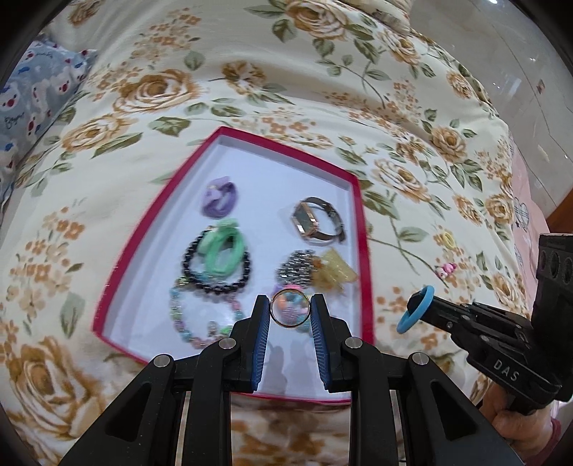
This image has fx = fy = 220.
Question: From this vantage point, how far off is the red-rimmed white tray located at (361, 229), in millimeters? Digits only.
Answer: 252

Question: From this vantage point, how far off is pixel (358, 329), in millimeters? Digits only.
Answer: 191

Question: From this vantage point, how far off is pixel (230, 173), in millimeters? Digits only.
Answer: 260

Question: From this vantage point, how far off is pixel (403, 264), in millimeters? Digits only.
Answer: 274

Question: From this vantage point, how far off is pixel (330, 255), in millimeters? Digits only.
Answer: 201

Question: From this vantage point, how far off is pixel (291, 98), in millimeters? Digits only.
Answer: 436

